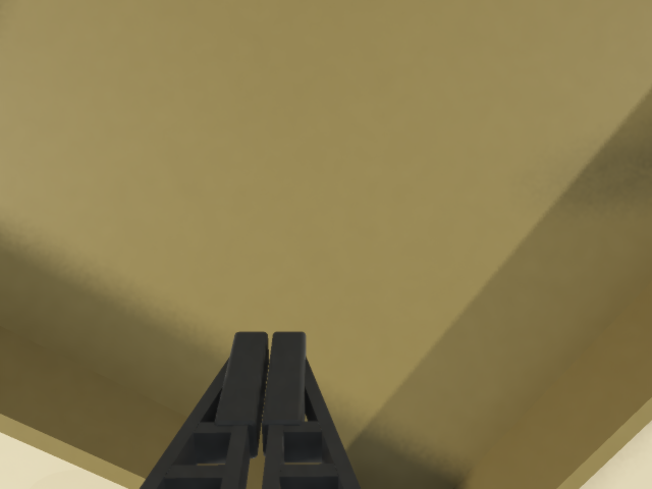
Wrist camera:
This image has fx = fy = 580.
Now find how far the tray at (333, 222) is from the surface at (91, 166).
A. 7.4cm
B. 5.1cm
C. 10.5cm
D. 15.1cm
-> A
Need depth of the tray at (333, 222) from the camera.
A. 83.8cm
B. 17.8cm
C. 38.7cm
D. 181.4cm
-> B
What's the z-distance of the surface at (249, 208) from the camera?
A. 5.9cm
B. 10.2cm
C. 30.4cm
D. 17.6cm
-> D
